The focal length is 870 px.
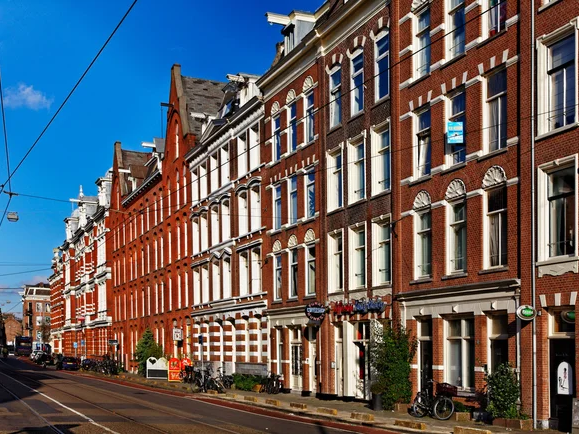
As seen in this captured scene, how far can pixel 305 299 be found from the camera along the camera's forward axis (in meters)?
38.3

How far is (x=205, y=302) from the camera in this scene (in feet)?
175

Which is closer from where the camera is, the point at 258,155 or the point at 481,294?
the point at 481,294

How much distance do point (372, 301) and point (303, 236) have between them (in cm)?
773

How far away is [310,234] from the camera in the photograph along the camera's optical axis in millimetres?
38092

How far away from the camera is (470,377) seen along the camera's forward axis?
26.4 m

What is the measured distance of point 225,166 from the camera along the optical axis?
50225 millimetres

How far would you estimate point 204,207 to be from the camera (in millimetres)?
53759

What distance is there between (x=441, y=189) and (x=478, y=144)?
2.41 meters

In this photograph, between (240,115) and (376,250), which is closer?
(376,250)

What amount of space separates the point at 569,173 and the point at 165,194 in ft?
143

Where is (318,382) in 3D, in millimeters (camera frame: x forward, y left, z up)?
(36842, -1225, -6990)

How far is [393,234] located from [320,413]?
671 centimetres

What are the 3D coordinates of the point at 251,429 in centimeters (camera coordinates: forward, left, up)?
(2256, 98, -550)

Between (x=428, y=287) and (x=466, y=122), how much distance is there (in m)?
5.60

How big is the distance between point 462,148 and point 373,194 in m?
5.88

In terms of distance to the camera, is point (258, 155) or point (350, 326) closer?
point (350, 326)

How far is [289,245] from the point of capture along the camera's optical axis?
132 feet

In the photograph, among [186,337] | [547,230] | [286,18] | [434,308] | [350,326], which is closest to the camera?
[547,230]

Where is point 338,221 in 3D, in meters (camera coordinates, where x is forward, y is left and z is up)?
(35.34, -1.99, -0.18)

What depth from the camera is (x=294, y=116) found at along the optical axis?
40562 mm

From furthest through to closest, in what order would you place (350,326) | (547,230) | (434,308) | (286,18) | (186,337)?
(186,337), (286,18), (350,326), (434,308), (547,230)

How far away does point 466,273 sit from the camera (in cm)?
2646
